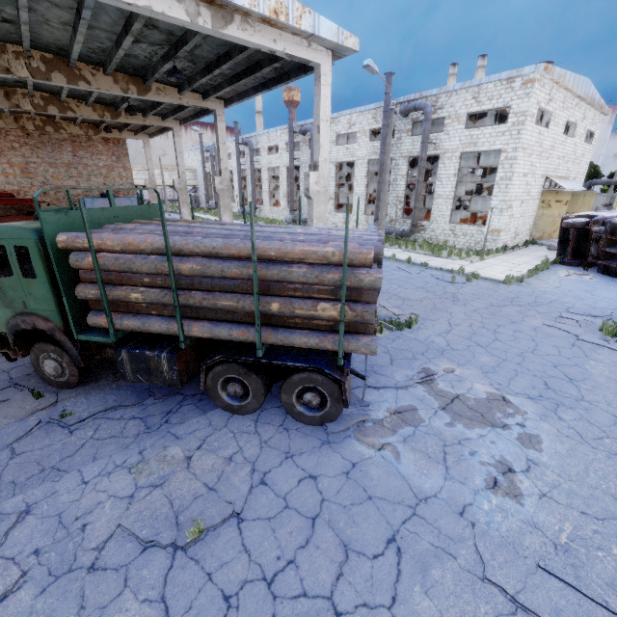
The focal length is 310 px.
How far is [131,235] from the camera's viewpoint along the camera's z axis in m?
5.25

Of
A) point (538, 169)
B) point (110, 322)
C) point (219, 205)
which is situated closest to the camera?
point (110, 322)

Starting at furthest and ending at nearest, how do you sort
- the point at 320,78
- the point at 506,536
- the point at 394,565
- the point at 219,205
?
the point at 219,205 → the point at 320,78 → the point at 506,536 → the point at 394,565

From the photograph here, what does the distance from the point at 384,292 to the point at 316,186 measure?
629 cm

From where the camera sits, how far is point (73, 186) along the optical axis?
21.8 m

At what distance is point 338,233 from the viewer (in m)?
6.25

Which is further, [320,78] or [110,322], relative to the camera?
[320,78]

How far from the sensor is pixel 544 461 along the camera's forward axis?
17.8 feet

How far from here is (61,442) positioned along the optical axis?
575 cm

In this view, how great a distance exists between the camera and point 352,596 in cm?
362

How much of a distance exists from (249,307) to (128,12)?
825 cm

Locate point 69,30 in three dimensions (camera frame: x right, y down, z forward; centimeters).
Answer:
(-662, -771, 855)

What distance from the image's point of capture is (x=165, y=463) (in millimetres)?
5293

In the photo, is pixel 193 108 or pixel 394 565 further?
pixel 193 108

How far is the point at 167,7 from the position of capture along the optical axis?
19.9 feet

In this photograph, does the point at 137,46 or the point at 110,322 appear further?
the point at 137,46

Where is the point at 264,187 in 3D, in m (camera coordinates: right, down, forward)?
(-6.28, -17.32, 44.16)

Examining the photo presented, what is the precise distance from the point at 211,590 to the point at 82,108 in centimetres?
2021

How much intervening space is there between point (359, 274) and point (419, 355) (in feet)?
16.9

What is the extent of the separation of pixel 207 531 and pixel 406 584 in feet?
8.69

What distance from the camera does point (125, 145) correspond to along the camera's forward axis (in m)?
22.9

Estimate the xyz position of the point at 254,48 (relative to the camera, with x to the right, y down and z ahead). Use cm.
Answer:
(-143, -694, 824)

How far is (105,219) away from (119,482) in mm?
5131
